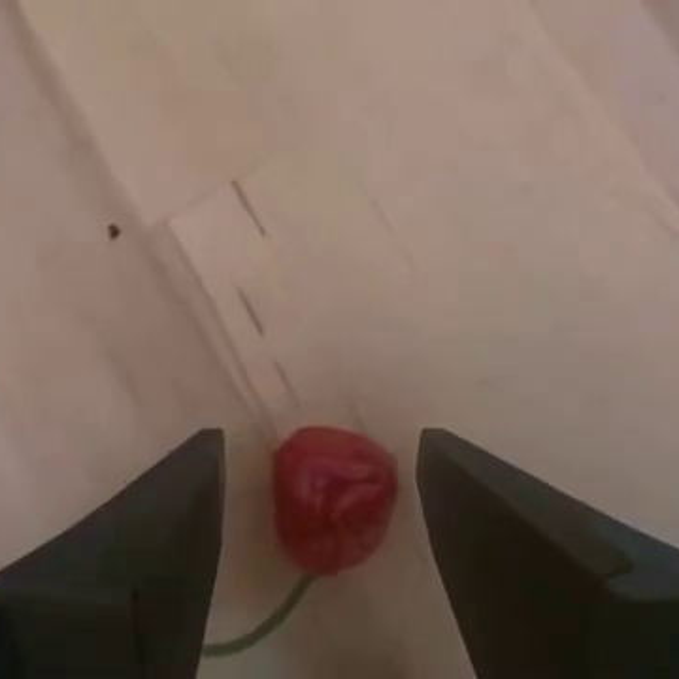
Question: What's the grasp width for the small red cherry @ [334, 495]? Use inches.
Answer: 0.8 inches

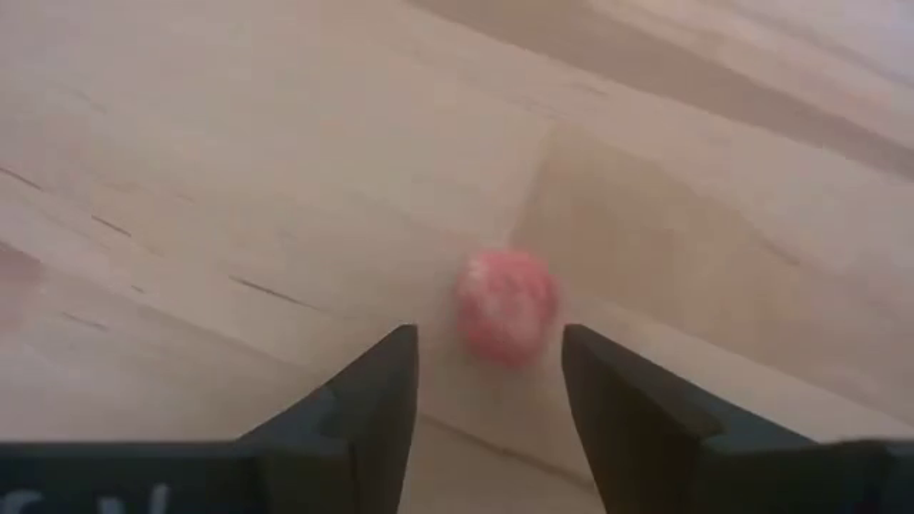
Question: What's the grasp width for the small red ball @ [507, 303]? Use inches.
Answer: 1.1 inches

